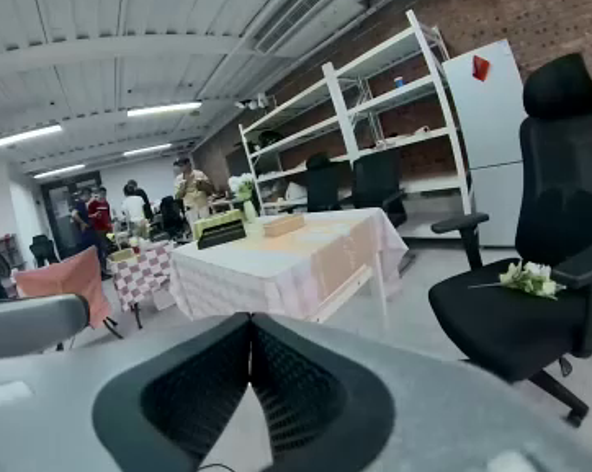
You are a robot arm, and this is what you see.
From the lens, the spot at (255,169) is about 157 inches away.
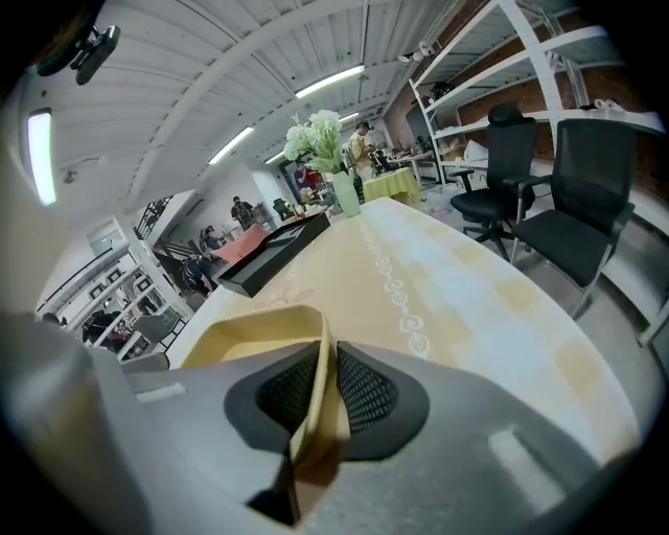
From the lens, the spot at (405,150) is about 149 inches away.
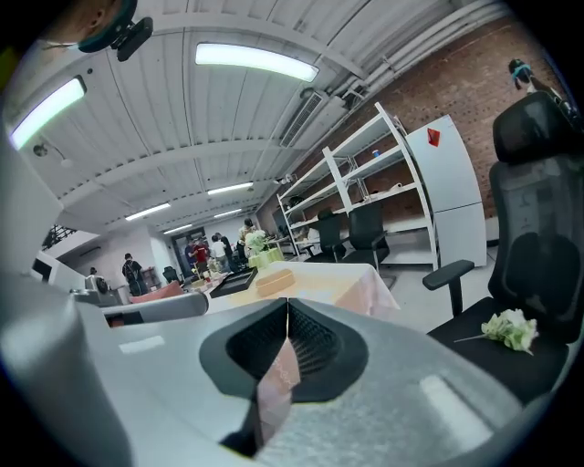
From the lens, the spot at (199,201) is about 154 inches away.
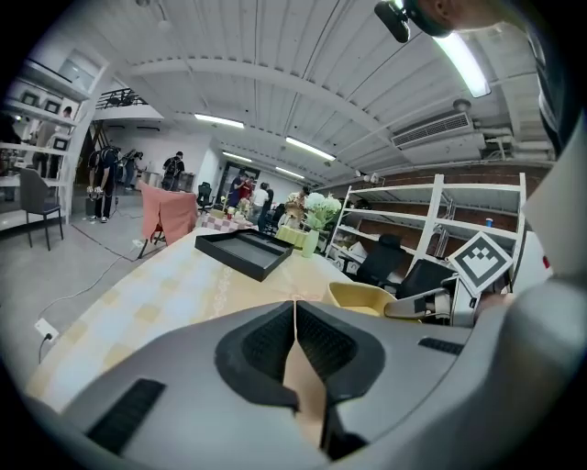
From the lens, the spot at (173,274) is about 8 inches away.
